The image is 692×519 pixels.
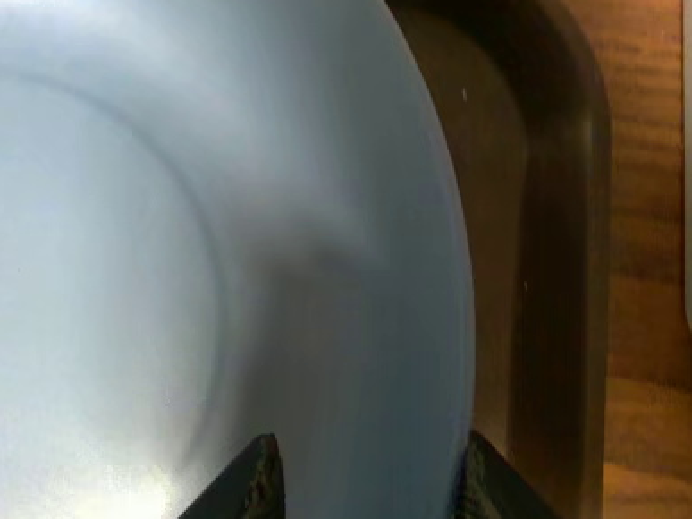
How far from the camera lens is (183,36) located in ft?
0.407

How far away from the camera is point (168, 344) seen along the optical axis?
5.08 inches

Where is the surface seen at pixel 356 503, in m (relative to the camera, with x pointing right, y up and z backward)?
(0.002, -0.043, -0.102)

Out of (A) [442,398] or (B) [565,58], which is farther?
(B) [565,58]

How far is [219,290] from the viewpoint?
0.131 meters

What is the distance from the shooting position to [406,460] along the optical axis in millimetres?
96

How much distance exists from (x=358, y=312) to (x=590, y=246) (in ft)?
0.201

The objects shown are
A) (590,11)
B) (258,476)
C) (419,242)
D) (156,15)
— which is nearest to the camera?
(258,476)

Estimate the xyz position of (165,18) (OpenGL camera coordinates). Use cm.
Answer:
(-3.8, 5.1, -12.4)

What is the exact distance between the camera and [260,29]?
115 mm

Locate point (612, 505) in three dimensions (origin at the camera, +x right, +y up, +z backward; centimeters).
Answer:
(6.1, -5.7, -13.1)

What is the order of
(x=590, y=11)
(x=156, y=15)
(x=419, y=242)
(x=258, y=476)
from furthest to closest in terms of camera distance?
(x=590, y=11), (x=156, y=15), (x=419, y=242), (x=258, y=476)

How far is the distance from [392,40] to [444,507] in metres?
0.076

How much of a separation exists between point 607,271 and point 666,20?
2.81 inches

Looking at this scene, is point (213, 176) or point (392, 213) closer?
point (392, 213)

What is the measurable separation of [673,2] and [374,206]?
4.31 inches

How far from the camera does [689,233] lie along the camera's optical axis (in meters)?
0.141

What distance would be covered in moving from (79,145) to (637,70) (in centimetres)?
13.9

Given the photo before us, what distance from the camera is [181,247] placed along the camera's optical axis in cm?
13.2

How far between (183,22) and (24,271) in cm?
6.5

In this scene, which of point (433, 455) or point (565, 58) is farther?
point (565, 58)

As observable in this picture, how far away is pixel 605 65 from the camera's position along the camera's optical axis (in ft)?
0.489

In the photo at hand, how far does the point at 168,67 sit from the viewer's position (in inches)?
5.03
